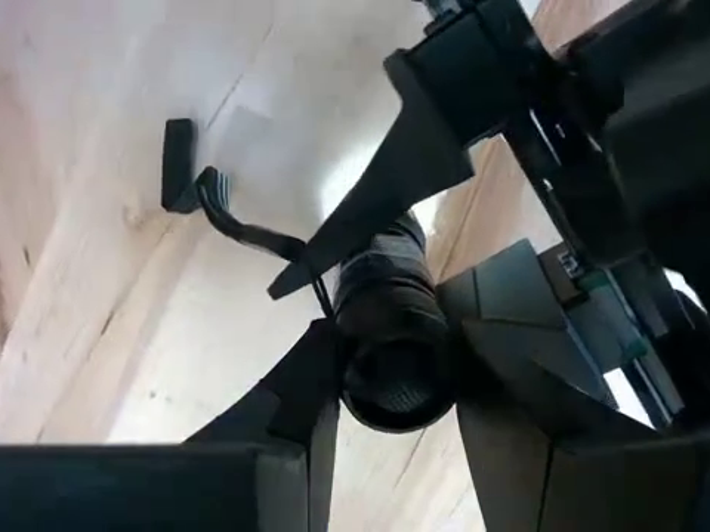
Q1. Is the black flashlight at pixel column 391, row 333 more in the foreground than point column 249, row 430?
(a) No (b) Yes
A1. (a) No

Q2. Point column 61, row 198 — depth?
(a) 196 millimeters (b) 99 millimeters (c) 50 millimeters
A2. (a) 196 millimeters

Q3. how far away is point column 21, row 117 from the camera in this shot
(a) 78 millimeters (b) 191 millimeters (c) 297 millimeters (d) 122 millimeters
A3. (b) 191 millimeters

